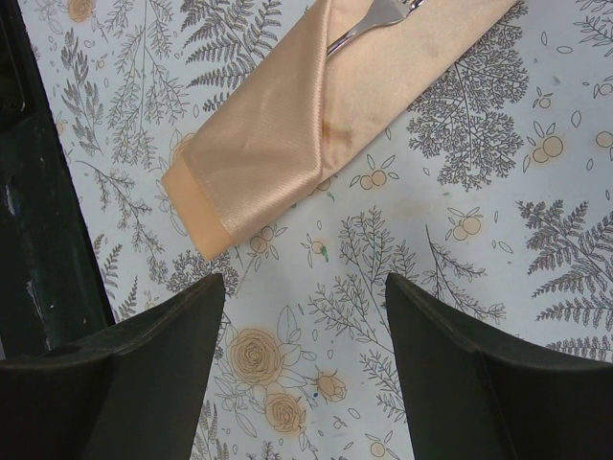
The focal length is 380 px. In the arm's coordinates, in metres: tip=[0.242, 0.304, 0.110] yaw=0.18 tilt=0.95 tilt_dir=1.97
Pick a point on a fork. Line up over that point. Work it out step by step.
Fork: at (384, 13)
Spot straight below the gripper: (349, 270)
Gap right in the picture ≈ 0.026 m
Gap up in the picture ≈ 0.151 m
Picture right, in the arm's axes = (cos(yaw), sin(yaw)) = (cos(0.18), sin(0.18)) = (0.984, 0.179)
Picture up, in the arm's axes = (-sin(yaw), cos(yaw)) = (-0.179, 0.984)
Move = gap right · picture right + gap up · picture up = 0.026 · (0.984, 0.179) + 0.151 · (-0.179, 0.984) = (-0.001, 0.153) m
New position = tip + move = (0.242, 0.304) + (-0.001, 0.153) = (0.241, 0.457) m
Distance to move = √((-0.001)² + 0.153²) = 0.153 m
Lined up to begin with (within 0.02 m)? 0.153 ≥ 0.02, so no
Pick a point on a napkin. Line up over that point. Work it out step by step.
Napkin: at (307, 109)
Spot straight below the gripper: (349, 270)
Gap right in the picture ≈ -0.018 m
Gap up in the picture ≈ 0.096 m
Picture right, in the arm's axes = (cos(yaw), sin(yaw)) = (cos(0.18), sin(0.18)) = (0.984, 0.179)
Picture up, in the arm's axes = (-sin(yaw), cos(yaw)) = (-0.179, 0.984)
Move = gap right · picture right + gap up · picture up = -0.018 · (0.984, 0.179) + 0.096 · (-0.179, 0.984) = (-0.035, 0.091) m
New position = tip + move = (0.242, 0.304) + (-0.035, 0.091) = (0.207, 0.395) m
Distance to move = √((-0.035)² + 0.091²) = 0.097 m
Lined up to begin with (within 0.02 m)? 0.097 ≥ 0.02, so no
